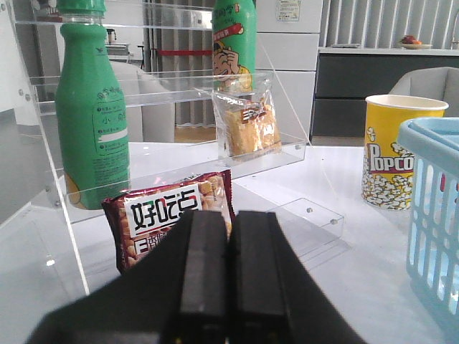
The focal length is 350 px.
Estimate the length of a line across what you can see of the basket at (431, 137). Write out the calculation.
True span ≈ 20.5 cm
Edge pixels: (428, 117), (428, 308)
Span in the image = 308 - 117 = 191 px
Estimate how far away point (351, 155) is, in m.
0.871
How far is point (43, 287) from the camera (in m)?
0.402
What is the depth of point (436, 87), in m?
1.785
